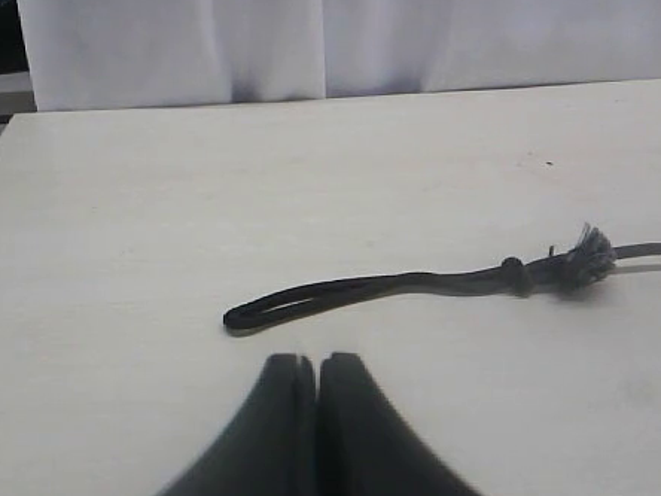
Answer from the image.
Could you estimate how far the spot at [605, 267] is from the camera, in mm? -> Looks like 432 mm.
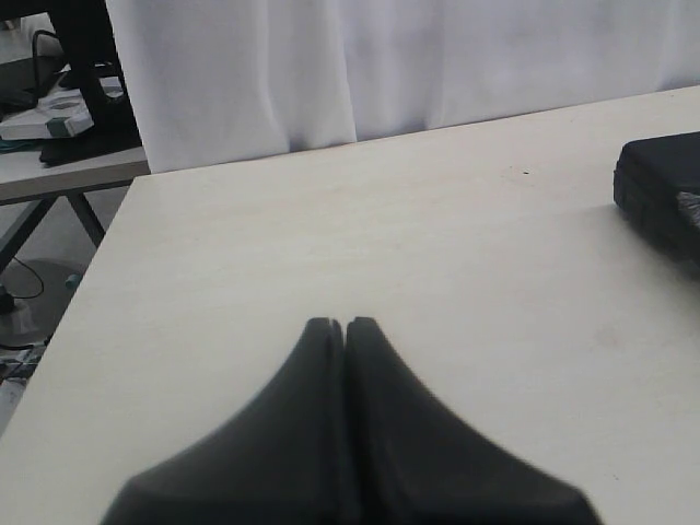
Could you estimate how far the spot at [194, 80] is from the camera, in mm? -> Looks like 625 mm.
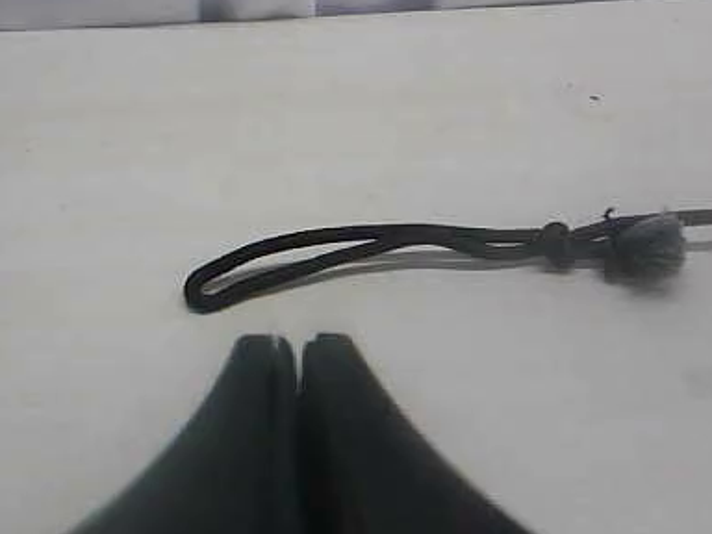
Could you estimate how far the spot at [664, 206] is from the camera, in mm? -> Looks like 478 mm.
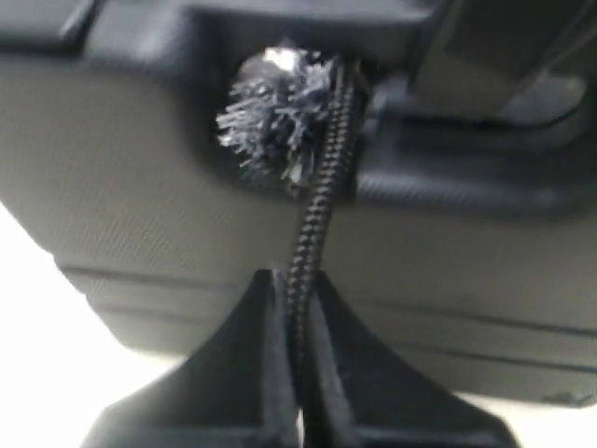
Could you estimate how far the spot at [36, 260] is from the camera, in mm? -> Looks like 331 mm.
